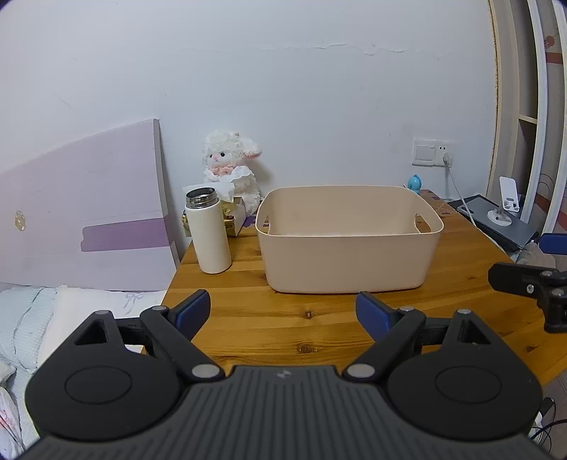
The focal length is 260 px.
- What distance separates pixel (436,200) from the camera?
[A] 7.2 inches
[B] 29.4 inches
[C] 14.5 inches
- [B] 29.4 inches
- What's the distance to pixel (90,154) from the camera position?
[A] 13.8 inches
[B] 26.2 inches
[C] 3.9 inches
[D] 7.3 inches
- [B] 26.2 inches
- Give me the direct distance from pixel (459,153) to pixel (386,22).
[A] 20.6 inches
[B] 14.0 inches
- [A] 20.6 inches
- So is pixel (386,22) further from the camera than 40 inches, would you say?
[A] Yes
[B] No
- [B] No
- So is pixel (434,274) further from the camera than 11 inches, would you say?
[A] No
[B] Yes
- [B] Yes
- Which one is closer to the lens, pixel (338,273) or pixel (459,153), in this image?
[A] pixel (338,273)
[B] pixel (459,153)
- [A] pixel (338,273)
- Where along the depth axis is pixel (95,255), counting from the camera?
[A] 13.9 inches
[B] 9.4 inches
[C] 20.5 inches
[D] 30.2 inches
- [D] 30.2 inches
